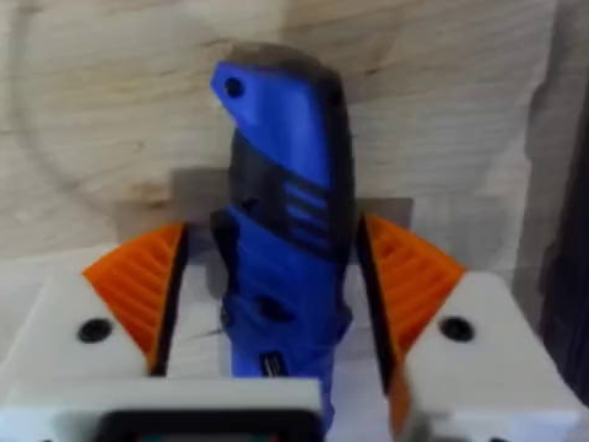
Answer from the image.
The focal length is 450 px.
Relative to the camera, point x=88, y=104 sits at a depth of 172 millimetres.
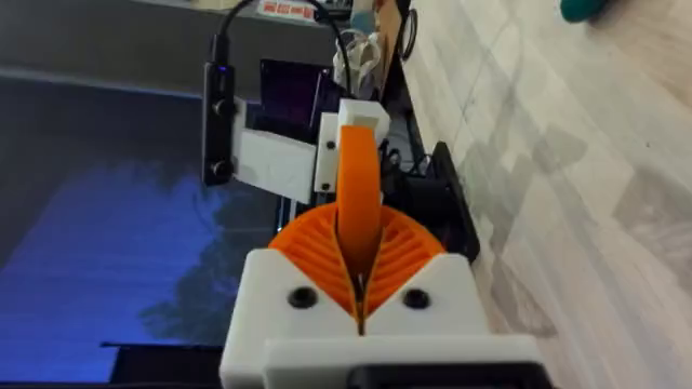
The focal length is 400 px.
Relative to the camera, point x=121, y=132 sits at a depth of 2809 millimetres.
